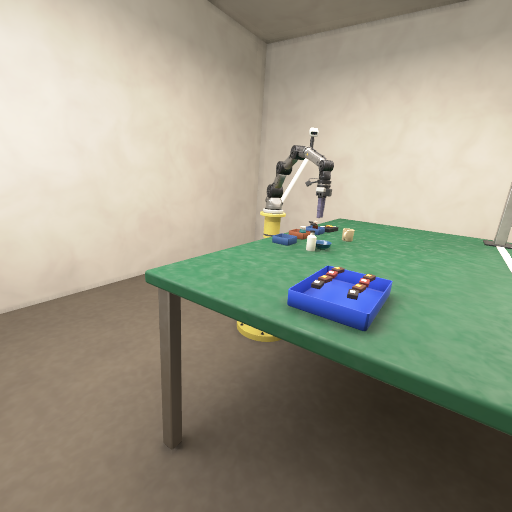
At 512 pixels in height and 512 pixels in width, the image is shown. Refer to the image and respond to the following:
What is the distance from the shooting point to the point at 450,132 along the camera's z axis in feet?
9.955

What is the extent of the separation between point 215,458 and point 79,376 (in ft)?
2.988

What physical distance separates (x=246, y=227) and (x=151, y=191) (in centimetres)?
180.6

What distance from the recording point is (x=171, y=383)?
3.630 feet

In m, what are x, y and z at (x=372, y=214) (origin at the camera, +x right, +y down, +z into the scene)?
(1.475, -0.526, 3.636)

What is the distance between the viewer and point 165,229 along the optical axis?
3.226m

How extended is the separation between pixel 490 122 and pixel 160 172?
11.018 feet

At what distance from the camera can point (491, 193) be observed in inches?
115.84

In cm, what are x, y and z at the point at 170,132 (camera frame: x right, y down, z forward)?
(-89.8, -129.7, 301.5)

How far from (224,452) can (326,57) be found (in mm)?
4193

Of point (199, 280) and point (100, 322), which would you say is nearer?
point (199, 280)

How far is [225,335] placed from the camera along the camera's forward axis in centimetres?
205.8

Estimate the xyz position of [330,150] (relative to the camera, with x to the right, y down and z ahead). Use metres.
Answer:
(0.980, -1.388, 3.778)

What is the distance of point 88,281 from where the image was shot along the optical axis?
8.641ft

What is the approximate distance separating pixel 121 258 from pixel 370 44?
3633 mm

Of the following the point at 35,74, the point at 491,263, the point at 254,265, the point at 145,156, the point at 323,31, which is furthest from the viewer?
the point at 323,31

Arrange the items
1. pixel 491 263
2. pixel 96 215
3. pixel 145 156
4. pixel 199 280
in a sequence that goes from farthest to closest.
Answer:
pixel 145 156 > pixel 96 215 > pixel 491 263 > pixel 199 280

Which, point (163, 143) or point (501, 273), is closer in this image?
point (501, 273)

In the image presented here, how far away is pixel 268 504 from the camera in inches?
40.40

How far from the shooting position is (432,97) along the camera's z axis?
10.049 feet

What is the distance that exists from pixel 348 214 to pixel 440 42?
6.449ft

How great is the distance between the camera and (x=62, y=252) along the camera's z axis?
7.882 ft
